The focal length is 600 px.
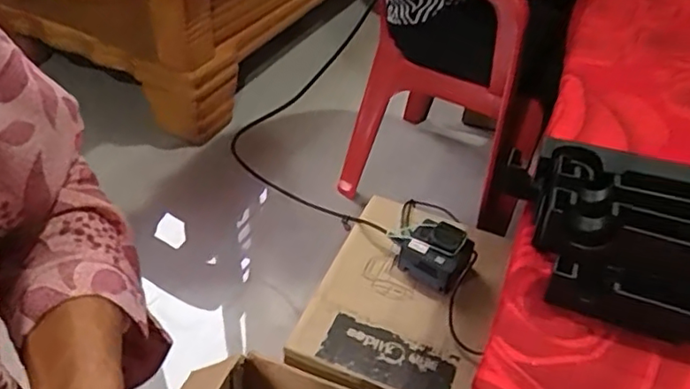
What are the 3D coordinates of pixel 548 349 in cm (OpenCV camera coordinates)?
(12.2, 9.3, 36.2)

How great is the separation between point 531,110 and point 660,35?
0.21 metres

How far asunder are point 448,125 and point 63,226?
133.9cm

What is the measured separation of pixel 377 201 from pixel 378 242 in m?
0.12

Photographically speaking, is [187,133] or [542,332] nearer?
[542,332]

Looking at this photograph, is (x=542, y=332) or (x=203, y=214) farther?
(x=203, y=214)

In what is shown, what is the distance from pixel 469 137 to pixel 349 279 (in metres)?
0.84

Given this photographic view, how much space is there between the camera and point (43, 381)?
0.26 meters

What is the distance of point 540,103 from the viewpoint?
0.95 m

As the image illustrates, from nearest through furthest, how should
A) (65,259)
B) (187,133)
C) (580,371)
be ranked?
(65,259), (580,371), (187,133)

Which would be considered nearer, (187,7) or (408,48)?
(408,48)

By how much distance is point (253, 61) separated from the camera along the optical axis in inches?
68.59

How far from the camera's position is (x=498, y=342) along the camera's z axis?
1.191 ft

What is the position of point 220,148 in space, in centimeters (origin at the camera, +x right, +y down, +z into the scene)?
(-39.2, -14.4, 189.7)

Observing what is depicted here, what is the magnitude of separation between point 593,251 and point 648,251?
0.104 ft

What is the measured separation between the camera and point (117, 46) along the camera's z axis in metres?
1.28

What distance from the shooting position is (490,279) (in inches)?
34.21

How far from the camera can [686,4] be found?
0.88 metres

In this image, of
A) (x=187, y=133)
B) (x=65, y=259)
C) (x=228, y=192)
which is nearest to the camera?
(x=65, y=259)

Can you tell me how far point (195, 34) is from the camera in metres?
1.23

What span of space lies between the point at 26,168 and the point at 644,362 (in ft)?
1.16

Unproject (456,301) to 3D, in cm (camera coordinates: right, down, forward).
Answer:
(14.5, 13.9, 78.4)

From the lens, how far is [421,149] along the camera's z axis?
143.8cm
